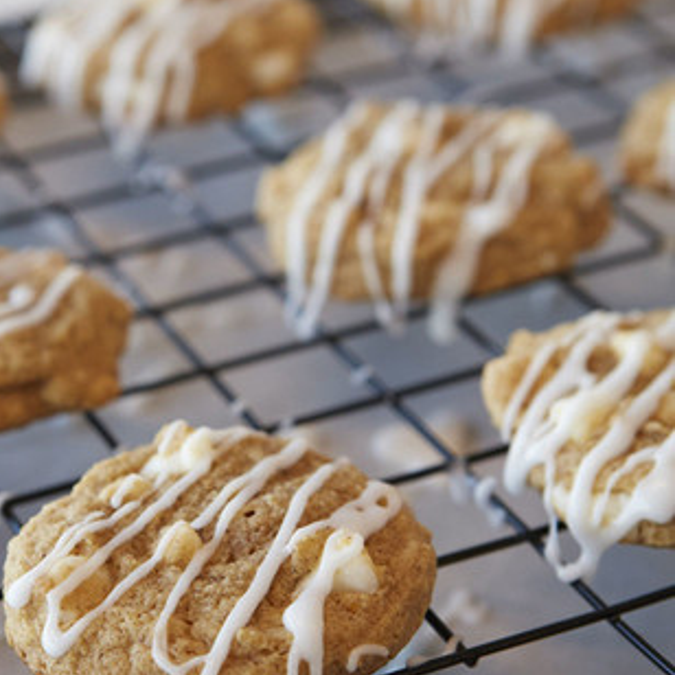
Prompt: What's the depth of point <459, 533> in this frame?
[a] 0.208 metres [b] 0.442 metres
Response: b

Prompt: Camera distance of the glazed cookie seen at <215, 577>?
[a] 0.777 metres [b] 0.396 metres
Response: b

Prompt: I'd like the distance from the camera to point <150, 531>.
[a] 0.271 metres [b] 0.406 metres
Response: b

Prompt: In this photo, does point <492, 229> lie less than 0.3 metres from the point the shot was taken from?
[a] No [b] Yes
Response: a

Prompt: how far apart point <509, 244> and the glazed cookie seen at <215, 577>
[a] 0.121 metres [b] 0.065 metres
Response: a

